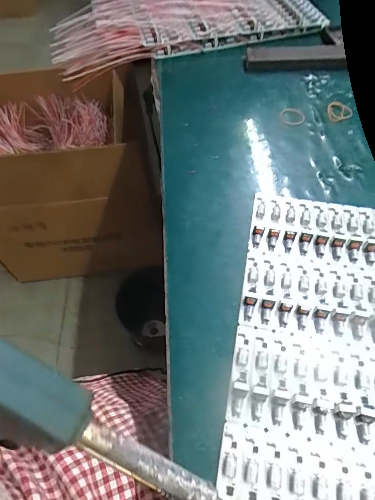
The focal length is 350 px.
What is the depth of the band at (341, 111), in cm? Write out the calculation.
Endpoints: (327, 111), (352, 111)
Physical span ≈ 3.3 cm
Span in pixels = 352 − 327 = 25 px
Distance = focal length × physical span ÷ span in pixels = 350 × 3.3 ÷ 25 = 46.2 cm
